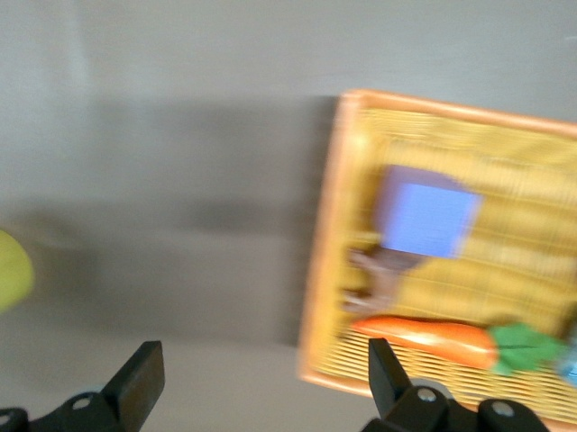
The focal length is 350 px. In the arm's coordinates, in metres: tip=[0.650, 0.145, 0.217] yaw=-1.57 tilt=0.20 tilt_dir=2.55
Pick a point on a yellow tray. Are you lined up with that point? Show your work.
Yellow tray: at (328, 234)
Spot straight below the gripper: (300, 217)
Gap right in the image ≈ 0.029 m
Gap up in the image ≈ 0.005 m (measured in the arm's xy plane; from this camera angle, the point appears below the landing spot)
Image right, in the arm's axes = (cos(yaw), sin(yaw)) = (cos(-1.57), sin(-1.57)) = (0.001, -1.000)
Image up, in the arm's axes = (-sin(yaw), cos(yaw)) = (1.000, 0.001)
Move = gap right × image right + gap up × image up = 0.029 × (0.001, -1.000) + 0.005 × (1.000, 0.001) = (0.005, -0.029) m
Goal = tip + move = (0.650, 0.145) + (0.005, -0.029) = (0.655, 0.116) m
Distance to move = √(0.005² + (-0.029)²) = 0.029 m
Lined up (within 0.02 m)? 0.029 ≥ 0.02, so no
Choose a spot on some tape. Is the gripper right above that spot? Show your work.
Tape: at (10, 271)
Spot straight below the gripper: (300, 217)
Gap right in the image ≈ -0.331 m
Gap up in the image ≈ -0.064 m
Image right, in the arm's axes = (cos(yaw), sin(yaw)) = (cos(-1.57), sin(-1.57)) = (0.001, -1.000)
Image up, in the arm's axes = (-sin(yaw), cos(yaw)) = (1.000, 0.001)
Move = gap right × image right + gap up × image up = -0.331 × (0.001, -1.000) + (-0.064) × (1.000, 0.001) = (-0.064, 0.331) m
Goal = tip + move = (0.650, 0.145) + (-0.064, 0.331) = (0.586, 0.476) m
Distance to move = √((-0.064)² + 0.331²) = 0.337 m
Lined up (within 0.02 m)? 0.337 ≥ 0.02, so no
